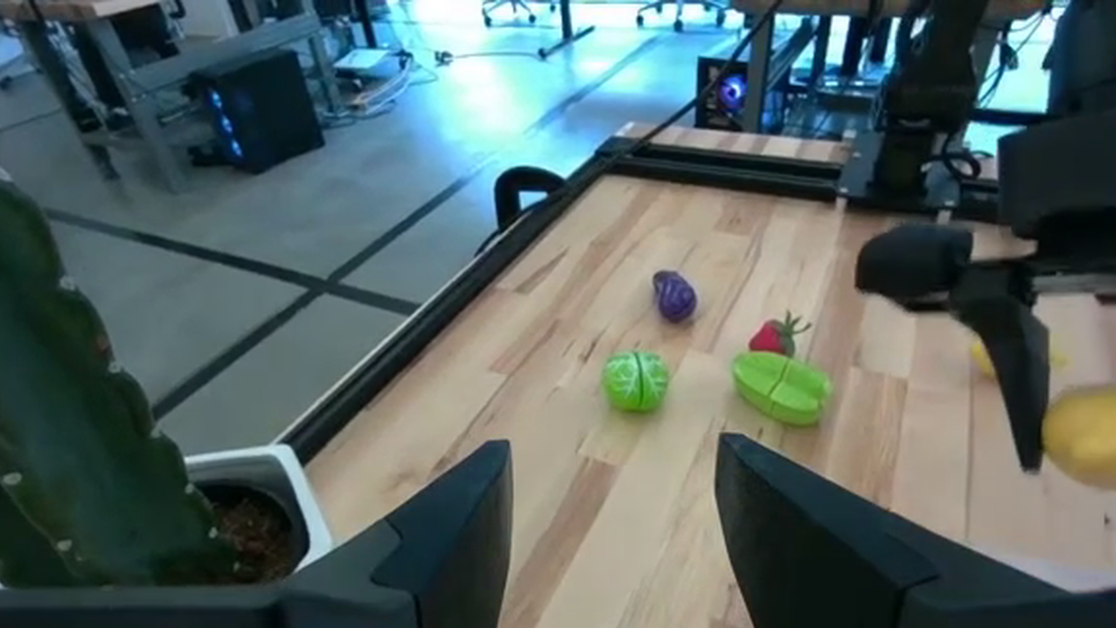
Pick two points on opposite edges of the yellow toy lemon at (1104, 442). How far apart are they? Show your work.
Actual span ≈ 4.0 cm
Edge pixels: (1104, 386), (1104, 487)
Apparent span = 487 - 386 = 101 px
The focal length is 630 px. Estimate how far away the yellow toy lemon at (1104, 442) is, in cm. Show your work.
Distance from the camera = focal length · actual span / apparent span = 630 · 4.0 / 101 = 25.0 cm
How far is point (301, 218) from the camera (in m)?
2.873
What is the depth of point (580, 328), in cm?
60.5
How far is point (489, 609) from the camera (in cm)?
8.6
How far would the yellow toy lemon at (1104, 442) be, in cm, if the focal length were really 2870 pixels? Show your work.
Distance from the camera = focal length · actual span / apparent span = 2870 · 4.0 / 101 = 113.7 cm
